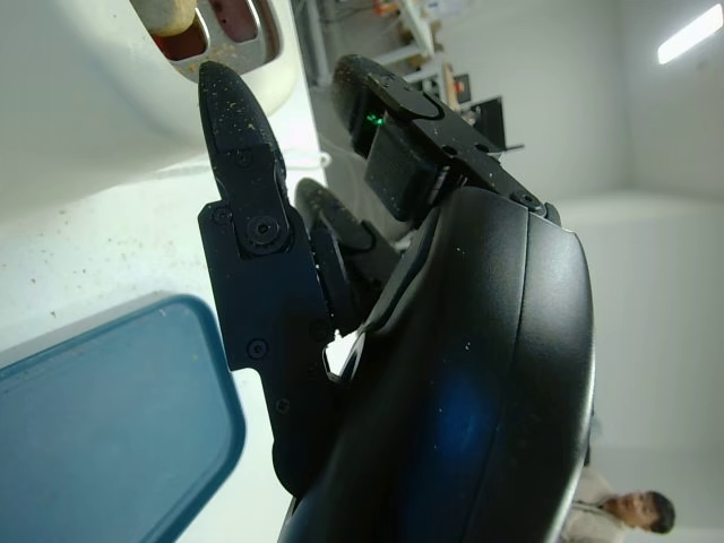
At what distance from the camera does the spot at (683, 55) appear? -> The camera is 93.5 inches from the spot at (683, 55).
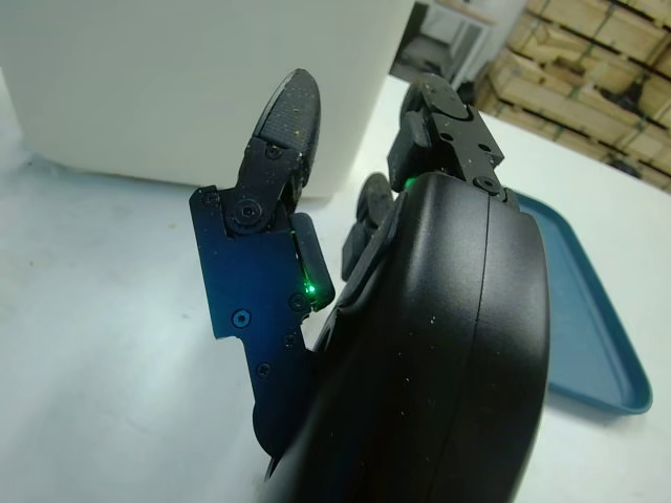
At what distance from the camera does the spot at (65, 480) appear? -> The camera is 5.1 inches from the spot at (65, 480).
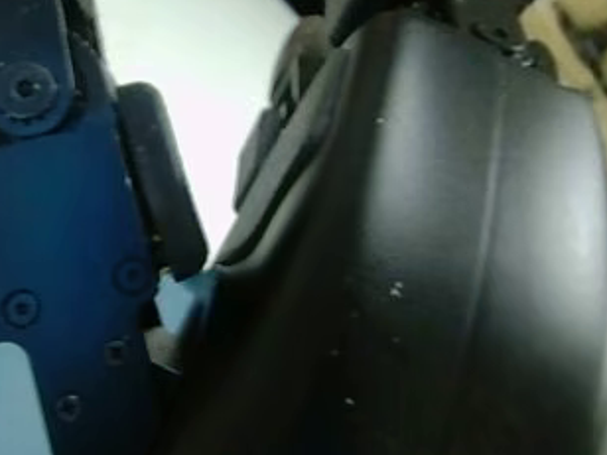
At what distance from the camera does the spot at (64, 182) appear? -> The camera is 2.6 inches from the spot at (64, 182).
